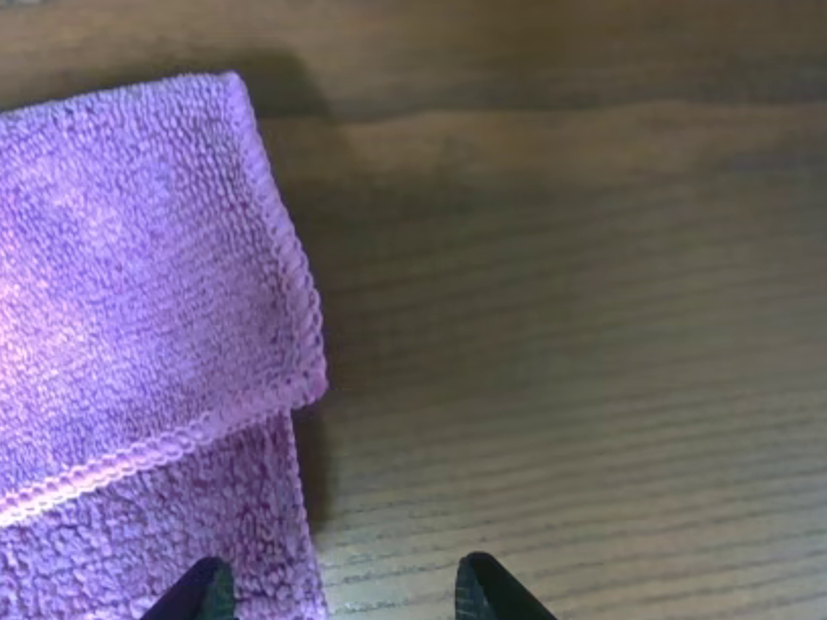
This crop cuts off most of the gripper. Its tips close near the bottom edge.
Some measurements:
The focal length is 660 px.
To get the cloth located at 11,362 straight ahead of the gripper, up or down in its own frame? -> up
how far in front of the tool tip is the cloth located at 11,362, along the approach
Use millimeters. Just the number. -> 37
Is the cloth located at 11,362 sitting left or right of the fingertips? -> left
